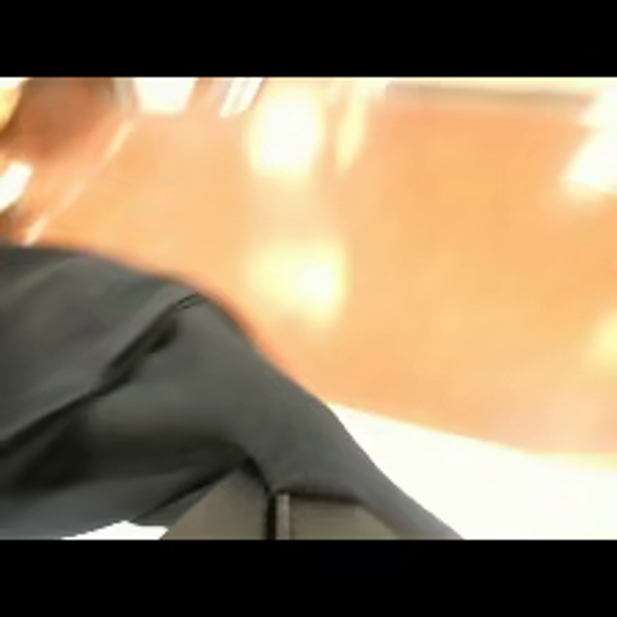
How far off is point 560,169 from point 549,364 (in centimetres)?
19.7

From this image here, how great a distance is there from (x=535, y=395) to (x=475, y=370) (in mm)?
68

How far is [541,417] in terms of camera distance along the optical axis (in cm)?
68.8

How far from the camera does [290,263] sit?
732 millimetres

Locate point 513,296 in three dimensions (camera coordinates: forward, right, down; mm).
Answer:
(647, 252, -48)

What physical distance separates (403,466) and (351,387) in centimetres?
10.9

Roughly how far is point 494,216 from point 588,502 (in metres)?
0.32

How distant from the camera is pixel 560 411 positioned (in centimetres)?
67.7

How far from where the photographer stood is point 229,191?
75.4cm

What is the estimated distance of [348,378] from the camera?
0.74 metres

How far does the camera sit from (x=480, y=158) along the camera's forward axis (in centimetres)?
64.1

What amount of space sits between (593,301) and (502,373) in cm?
11.5

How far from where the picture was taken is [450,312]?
2.212 feet

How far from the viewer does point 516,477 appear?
2.282 feet

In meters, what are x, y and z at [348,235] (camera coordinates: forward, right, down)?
(0.703, 0.090, -0.120)

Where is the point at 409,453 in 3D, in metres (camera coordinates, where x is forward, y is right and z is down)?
(0.742, 0.166, 0.130)

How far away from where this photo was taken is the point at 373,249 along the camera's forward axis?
693 millimetres

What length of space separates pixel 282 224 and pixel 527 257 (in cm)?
26.8
